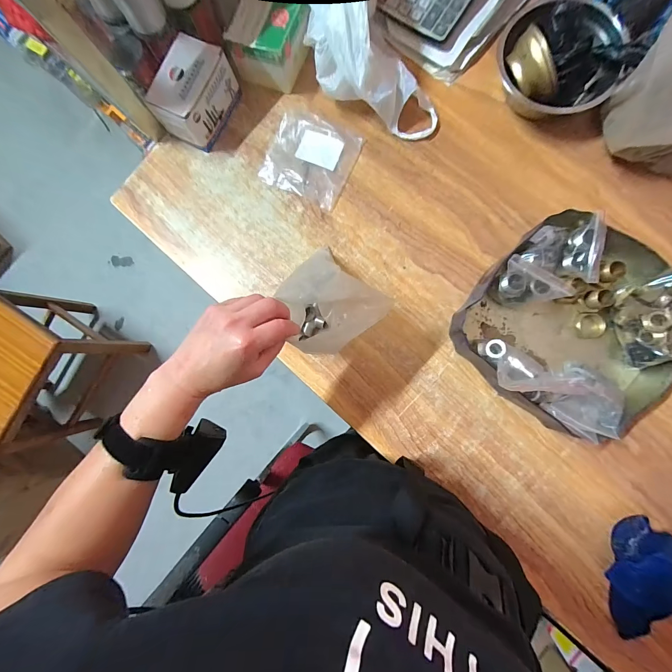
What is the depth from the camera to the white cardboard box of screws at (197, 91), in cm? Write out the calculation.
Opposite edges: (219, 46), (172, 135)
Physical span across the line of sight ≈ 16.3 cm
Span in the image = √((219 − 172)² + (135 − 46)²) = 101 px
Focal length ≈ 320 px
Distance from the camera = focal length × physical span / span in the image = 320 × 16.3 / 101 = 51.6 cm
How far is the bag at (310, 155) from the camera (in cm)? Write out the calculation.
Opposite edges: (269, 142), (347, 180)
Physical span across the line of sight ≈ 14.1 cm
Span in the image = √((347 − 269)² + (180 − 142)²) = 87 px
Distance from the camera = focal length × physical span / span in the image = 320 × 14.1 / 87 = 51.9 cm
